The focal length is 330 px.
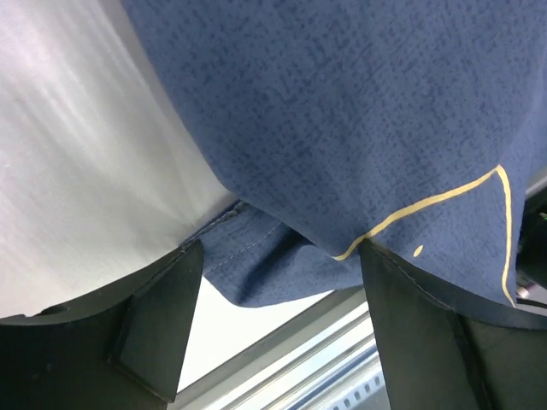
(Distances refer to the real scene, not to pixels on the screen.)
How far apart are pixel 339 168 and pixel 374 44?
1.60 inches

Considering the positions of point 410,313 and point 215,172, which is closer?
point 410,313

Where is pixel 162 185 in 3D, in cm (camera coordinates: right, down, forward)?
(-4.5, -0.8, 13.0)

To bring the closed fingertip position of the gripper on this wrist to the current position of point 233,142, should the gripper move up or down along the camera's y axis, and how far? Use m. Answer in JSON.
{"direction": "up", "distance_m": 0.040}

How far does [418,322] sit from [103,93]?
0.379ft

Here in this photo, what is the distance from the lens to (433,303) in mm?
78

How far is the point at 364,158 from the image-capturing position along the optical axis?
11.9 cm

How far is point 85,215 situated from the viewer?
0.400ft

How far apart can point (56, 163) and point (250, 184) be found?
0.065 metres

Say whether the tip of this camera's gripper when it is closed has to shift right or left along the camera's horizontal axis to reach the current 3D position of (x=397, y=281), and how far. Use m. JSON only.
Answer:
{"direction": "right", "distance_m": 0.035}

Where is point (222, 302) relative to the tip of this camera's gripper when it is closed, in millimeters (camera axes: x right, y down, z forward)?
(-30, 31, 24)

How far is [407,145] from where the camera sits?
0.123m

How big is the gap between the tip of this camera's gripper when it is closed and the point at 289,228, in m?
0.016

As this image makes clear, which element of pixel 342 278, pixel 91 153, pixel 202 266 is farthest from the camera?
pixel 342 278

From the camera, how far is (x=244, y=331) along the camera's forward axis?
0.192 meters

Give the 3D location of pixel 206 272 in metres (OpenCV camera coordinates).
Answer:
(-0.034, 0.032, 0.158)

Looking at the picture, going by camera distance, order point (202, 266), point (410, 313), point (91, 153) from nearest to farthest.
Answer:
point (410, 313) → point (91, 153) → point (202, 266)

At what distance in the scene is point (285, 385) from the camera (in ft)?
0.784

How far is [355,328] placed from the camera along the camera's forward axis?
0.802ft

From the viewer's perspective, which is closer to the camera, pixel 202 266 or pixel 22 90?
pixel 22 90

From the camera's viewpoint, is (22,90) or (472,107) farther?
(472,107)

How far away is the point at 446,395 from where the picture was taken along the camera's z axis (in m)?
0.073

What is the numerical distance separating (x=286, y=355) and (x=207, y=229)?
123 millimetres

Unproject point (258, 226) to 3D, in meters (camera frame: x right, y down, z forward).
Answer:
(-0.009, 0.010, 0.156)

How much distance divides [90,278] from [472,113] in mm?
162

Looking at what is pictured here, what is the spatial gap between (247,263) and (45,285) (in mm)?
84

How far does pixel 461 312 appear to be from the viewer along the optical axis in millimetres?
70
